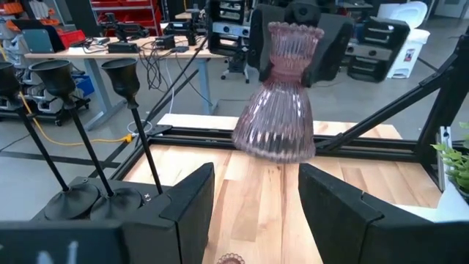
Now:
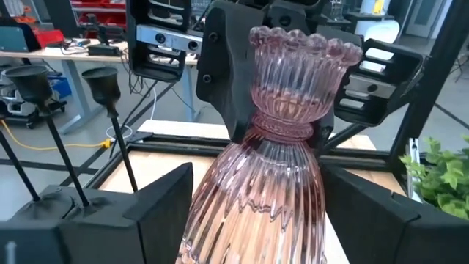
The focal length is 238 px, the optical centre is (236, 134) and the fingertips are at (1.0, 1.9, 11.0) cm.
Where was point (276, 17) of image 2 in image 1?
[297, 10]
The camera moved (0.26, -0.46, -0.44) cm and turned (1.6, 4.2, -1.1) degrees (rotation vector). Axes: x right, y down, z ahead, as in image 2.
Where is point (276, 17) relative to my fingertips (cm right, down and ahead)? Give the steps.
Match in image 1: (297, 10)
Lens distortion: too large to triangulate
Estimated depth ≈ 14.5 cm
Right of the camera = (x − centre x) × depth ÷ focal length = (276 − 236) × 14.5 ÷ 238 = 2.4 cm
Down from the camera = (y − centre y) × depth ÷ focal length = (17 − 134) × 14.5 ÷ 238 = -7.1 cm
Offset = (right, down, depth) − fingertips = (2.4, -7.1, 14.5) − (1.0, 1.9, 11.0) = (1.4, -9.0, 3.5) cm
Is that point where the fingertips would close? no
